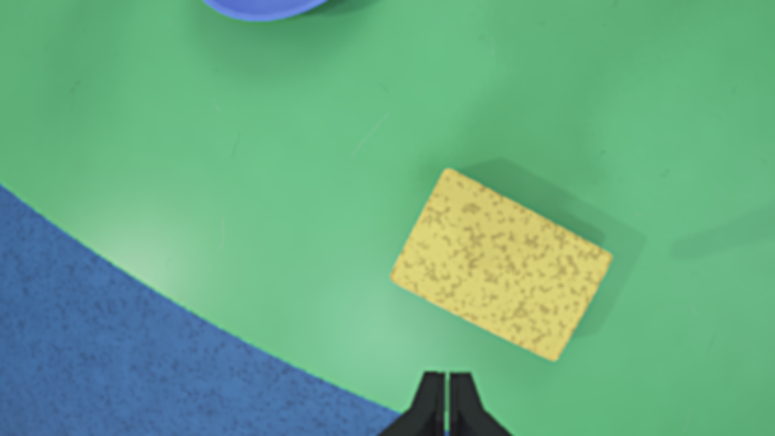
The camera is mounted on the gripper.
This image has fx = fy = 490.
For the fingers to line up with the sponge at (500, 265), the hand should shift 2.2 centimeters to the right.
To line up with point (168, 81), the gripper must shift left.
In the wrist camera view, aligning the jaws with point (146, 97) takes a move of 17.2 centimeters to the left and 11.2 centimeters up.
